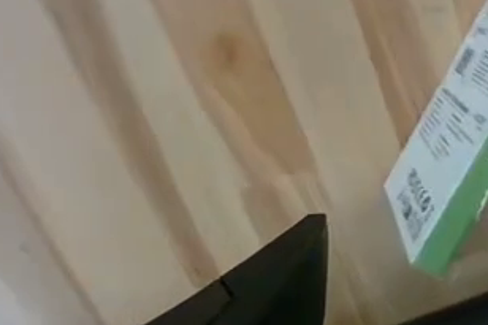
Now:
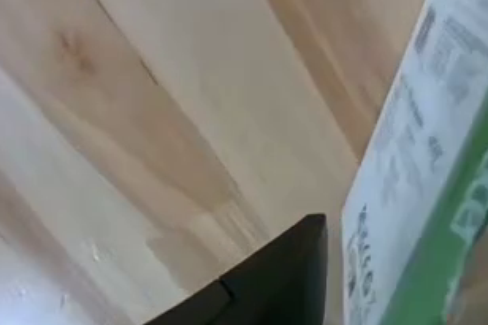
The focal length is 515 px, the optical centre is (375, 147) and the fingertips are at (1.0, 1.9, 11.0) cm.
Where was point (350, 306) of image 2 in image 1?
[408, 223]
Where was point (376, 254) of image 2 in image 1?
[431, 188]
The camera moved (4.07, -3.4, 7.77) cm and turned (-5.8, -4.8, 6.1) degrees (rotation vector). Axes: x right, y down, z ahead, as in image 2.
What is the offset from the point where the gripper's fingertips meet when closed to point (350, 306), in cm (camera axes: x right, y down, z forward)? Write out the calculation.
Match in image 1: (408, 223)
Lens distortion: small
Corrected for the turn = (408, 223) rotated by (5.8, 4.8, -6.1) degrees = (456, 165)
Shift in y = 165 - 306 = -141 px
Pixels from centre = 165 - 147 = 18 px
Depth = (focal length × move down - pixels from centre × move ahead) / shift = (515 × (-3.4) - 18 × 7.77) / (-141) = (-1751 - 139.86) / (-141) = -1890.86 / (-141) = 13.4 cm
Right of the camera = (x - centre x) × depth / focal length = (350 - 375) × 13.4 / 515 = -0.7 cm
Down from the camera = (y - centre y) × depth / focal length = (306 - 147) × 13.4 / 515 = 4.1 cm
Offset = (right, down, depth) - fingertips = (-0.7, 4.1, 13.4) - (1.0, 1.9, 11.0) = (-1.7, 2.2, 2.4) cm
Between the fingers? no
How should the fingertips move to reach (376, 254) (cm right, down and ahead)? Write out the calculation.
Match in image 1: (431, 188)
Lens distortion: small
Corrected for the turn = (431, 188) rotated by (5.8, 4.8, -6.1) degrees = (476, 127)
Shift in y = 127 - 254 = -127 px
Pixels from centre = 127 - 147 = -20 px
Depth = (focal length × move down - pixels from centre × move ahead) / shift = (515 × (-3.4) - (-20) × 7.77) / (-127) = (-1751 - (-155.4)) / (-127) = -1595.6 / (-127) = 12.6 cm
Right of the camera = (x - centre x) × depth / focal length = (376 - 375) × 12.6 / 515 = 0.0 cm
Down from the camera = (y - centre y) × depth / focal length = (254 - 147) × 12.6 / 515 = 2.6 cm
Offset = (right, down, depth) - fingertips = (0.0, 2.6, 12.6) - (1.0, 1.9, 11.0) = (-1.0, 0.7, 1.6) cm
Between the fingers? maybe
